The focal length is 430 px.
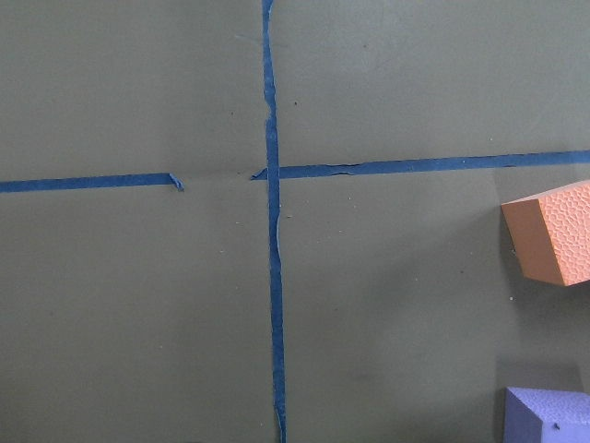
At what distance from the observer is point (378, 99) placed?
1.143ft

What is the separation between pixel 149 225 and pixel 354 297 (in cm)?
18.3

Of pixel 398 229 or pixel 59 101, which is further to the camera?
pixel 59 101

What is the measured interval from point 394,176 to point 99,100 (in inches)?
10.29

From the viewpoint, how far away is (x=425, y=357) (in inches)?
13.47

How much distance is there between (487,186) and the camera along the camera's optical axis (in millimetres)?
339

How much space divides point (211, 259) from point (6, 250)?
0.610ft

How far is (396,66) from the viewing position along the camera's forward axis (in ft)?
1.14

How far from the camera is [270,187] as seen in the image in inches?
14.00

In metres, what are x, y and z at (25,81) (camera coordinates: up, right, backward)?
(0.123, -0.241, -0.377)

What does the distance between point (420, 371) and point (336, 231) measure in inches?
5.16

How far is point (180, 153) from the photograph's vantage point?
0.36 m

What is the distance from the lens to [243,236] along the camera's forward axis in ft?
1.17

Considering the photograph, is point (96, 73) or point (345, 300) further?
point (96, 73)

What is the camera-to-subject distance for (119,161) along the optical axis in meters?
0.37

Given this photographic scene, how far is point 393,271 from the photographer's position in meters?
0.34

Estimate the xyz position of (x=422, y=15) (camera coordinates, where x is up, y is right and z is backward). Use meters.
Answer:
(0.166, 0.103, -0.346)

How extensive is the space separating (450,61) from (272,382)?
0.982 ft

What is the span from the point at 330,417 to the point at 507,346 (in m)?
0.15

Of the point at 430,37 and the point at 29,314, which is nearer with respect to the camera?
the point at 430,37

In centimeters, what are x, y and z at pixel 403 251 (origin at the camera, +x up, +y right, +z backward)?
(-2.5, 8.7, -34.5)
